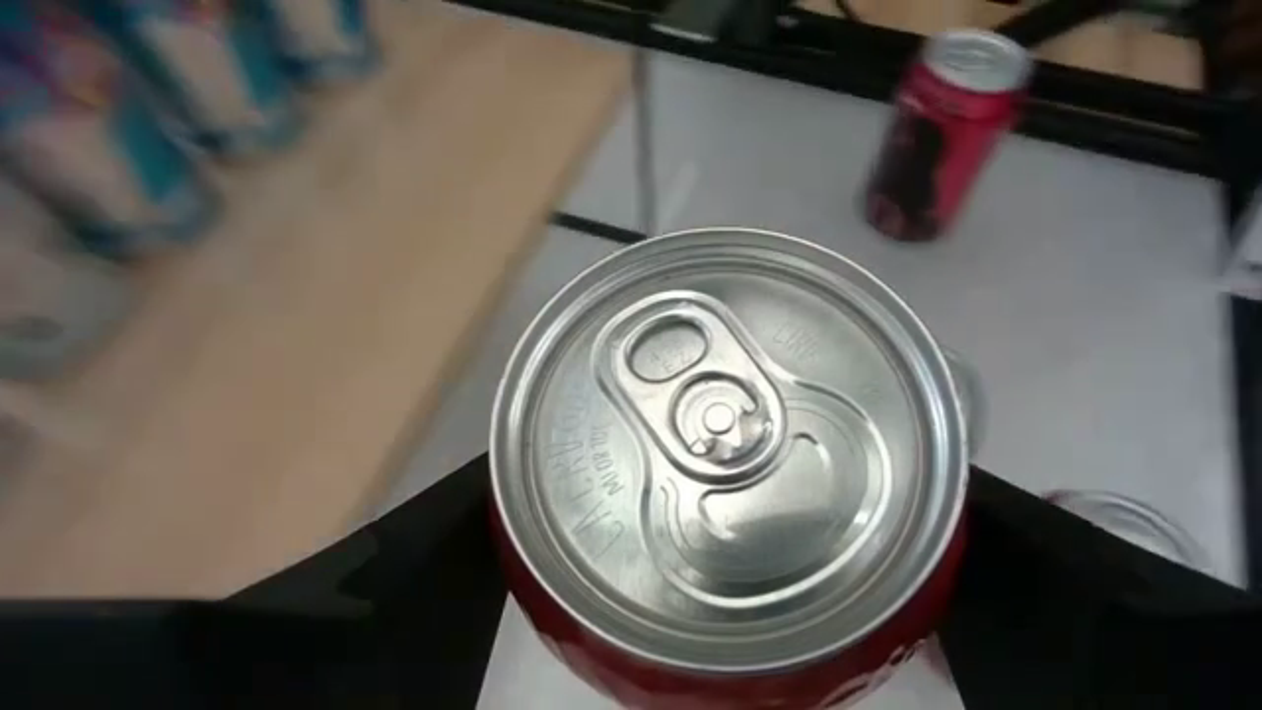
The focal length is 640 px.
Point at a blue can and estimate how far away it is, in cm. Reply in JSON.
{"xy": [89, 150], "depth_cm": 21.3}
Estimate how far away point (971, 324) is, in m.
0.402
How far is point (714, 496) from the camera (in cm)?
7.2
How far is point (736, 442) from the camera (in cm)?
7.4
